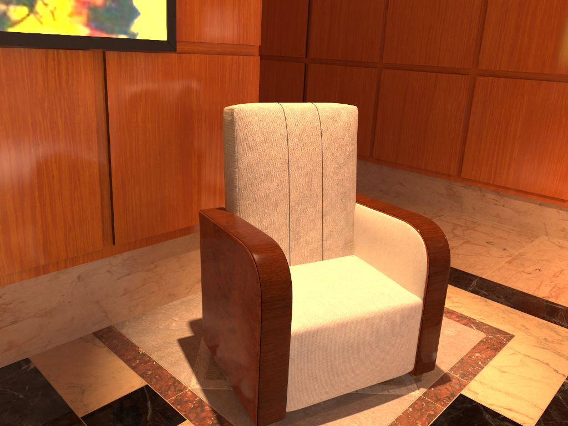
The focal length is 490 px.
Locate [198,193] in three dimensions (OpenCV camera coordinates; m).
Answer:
(-0.38, 0.00, 2.22)

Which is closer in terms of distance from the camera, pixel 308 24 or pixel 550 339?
pixel 550 339

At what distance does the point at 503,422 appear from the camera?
1645 mm

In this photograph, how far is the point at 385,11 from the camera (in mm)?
3968

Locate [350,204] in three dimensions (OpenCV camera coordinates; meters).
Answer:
(0.27, 0.04, 1.98)

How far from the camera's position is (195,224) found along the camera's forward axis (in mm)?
2245

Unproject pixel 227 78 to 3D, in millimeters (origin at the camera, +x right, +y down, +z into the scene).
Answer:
(-253, -510, 2183)

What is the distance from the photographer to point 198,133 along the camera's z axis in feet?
7.01

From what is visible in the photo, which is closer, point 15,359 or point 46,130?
point 46,130

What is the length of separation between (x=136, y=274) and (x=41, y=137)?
0.73 m

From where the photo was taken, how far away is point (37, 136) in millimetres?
1657

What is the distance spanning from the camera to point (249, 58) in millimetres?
2248

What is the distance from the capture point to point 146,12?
5.80 feet

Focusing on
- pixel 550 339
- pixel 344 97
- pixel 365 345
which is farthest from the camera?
pixel 344 97

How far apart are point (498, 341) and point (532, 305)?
46 cm

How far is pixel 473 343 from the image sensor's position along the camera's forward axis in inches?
82.5

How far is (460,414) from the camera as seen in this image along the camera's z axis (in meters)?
1.67

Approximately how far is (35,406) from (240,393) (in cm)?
67

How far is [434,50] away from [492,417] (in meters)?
2.79

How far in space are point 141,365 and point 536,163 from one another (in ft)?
9.34

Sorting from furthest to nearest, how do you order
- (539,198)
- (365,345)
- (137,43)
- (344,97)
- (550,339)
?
(344,97)
(539,198)
(550,339)
(137,43)
(365,345)

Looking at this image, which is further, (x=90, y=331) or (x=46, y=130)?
(x=90, y=331)

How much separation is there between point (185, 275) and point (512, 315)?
61.6 inches
